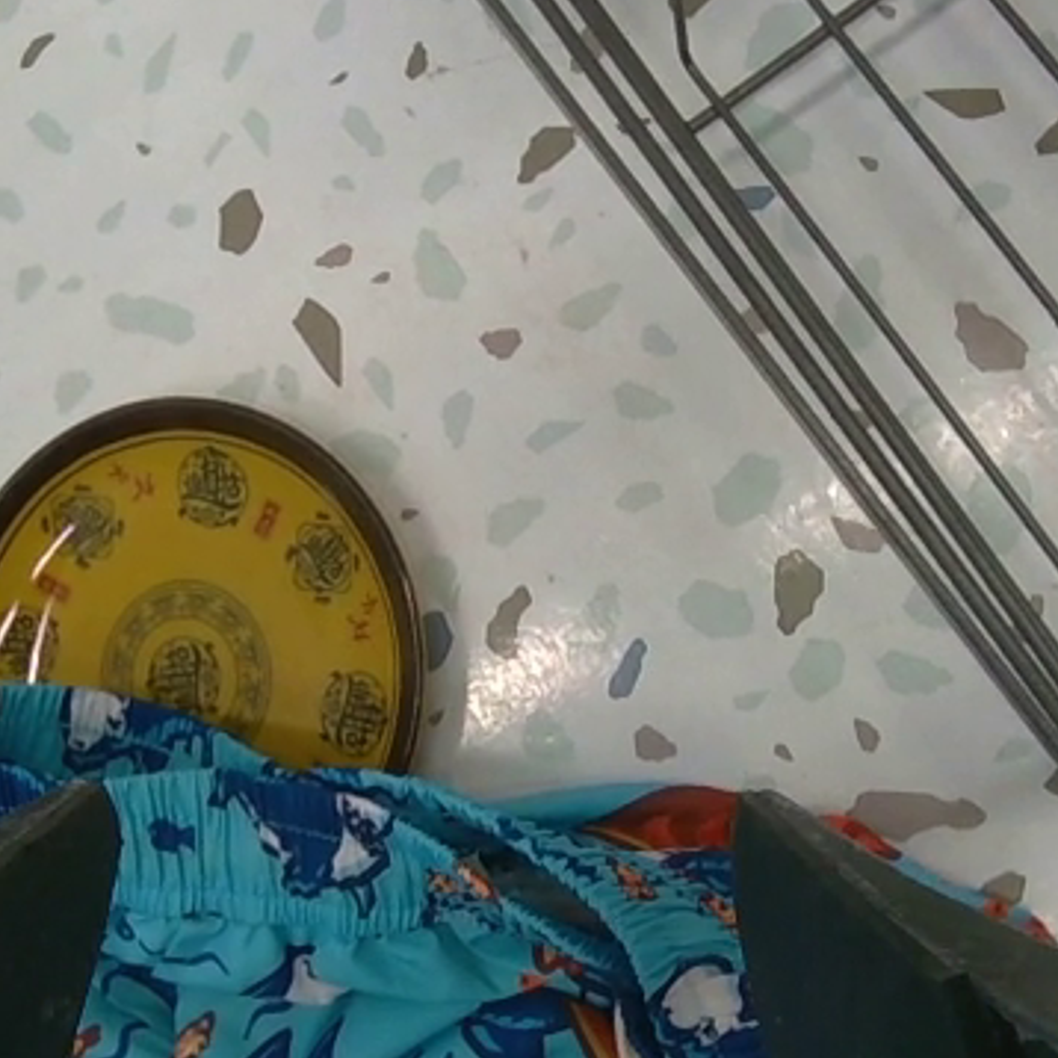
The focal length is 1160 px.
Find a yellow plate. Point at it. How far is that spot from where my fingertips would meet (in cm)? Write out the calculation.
Where the fingertips would meet: pixel (418, 814), depth ≈ 14.8 cm
Yellow plate: pixel (184, 557), depth ≈ 33.0 cm
Ahead = object depth − fingertip depth = 33.0 − 14.8 = 18.2 cm
Right of the fingertips ≈ -7.7 cm
Down from the fingertips ≈ -4.4 cm
Distance = √(ahead² + right² + down²) = √(18.2² + (-7.7)² + (-4.4)²) = 20.2 cm
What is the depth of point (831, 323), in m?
0.28
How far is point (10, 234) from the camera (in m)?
0.36
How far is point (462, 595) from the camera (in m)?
0.31
